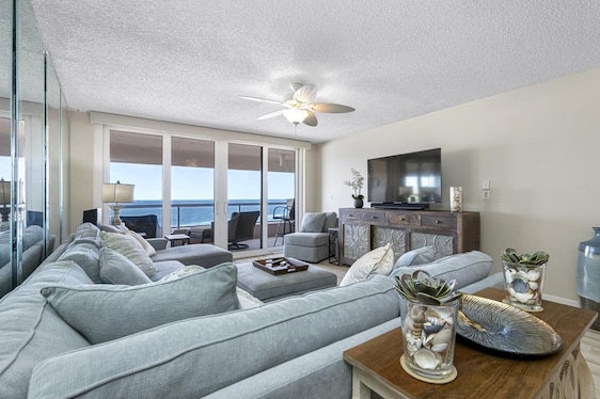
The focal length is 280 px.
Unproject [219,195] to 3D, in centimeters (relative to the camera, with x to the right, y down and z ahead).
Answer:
(-143, -7, 505)

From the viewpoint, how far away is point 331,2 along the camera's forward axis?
171 centimetres

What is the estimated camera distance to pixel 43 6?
1874 mm

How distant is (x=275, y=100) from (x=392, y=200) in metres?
2.19

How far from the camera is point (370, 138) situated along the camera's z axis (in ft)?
15.8

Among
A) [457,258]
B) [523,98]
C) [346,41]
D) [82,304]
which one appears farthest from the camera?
[523,98]

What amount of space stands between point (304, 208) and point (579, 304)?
14.4 feet

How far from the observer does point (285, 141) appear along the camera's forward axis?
562 cm

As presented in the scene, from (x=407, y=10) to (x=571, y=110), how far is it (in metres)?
2.20

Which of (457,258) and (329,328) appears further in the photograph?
(457,258)

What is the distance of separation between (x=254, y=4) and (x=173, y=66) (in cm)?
123

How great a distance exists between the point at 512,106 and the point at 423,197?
1.42 metres

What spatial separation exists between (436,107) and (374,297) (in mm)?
3420

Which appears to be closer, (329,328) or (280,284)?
(329,328)

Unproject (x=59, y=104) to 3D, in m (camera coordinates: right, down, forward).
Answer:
(-2.53, -1.01, 3.07)

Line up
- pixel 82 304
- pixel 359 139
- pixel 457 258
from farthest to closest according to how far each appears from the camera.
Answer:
1. pixel 359 139
2. pixel 457 258
3. pixel 82 304

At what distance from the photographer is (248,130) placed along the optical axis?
5.02 meters

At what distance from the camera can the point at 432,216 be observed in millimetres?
3274

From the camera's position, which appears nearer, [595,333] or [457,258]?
[457,258]

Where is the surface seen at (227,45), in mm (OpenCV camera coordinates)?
(-562, -1226, 2233)

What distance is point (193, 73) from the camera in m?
2.75

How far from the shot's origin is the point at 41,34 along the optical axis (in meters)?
2.14

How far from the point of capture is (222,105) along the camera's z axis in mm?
3655
